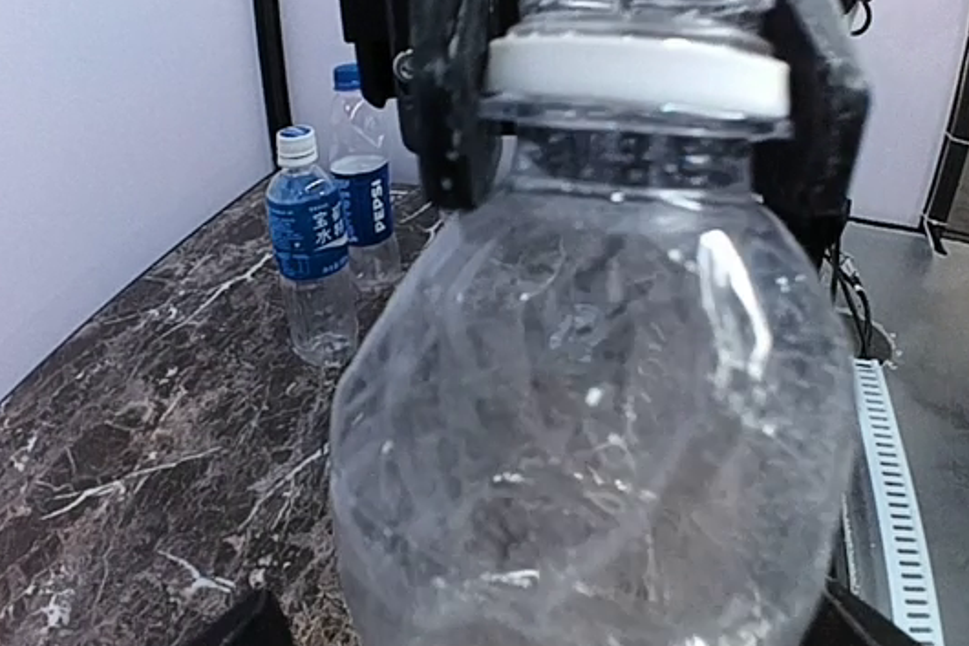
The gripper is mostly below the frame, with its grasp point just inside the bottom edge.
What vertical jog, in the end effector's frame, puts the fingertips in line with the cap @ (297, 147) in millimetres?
Up by 10 mm.
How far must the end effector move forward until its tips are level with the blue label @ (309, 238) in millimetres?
About 377 mm.
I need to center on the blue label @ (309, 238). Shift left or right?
Left.
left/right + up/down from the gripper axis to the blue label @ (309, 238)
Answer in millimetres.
Left by 176 mm; down by 61 mm.
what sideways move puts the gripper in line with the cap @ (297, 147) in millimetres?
Left by 179 mm.
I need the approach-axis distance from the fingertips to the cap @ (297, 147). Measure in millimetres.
About 380 mm.
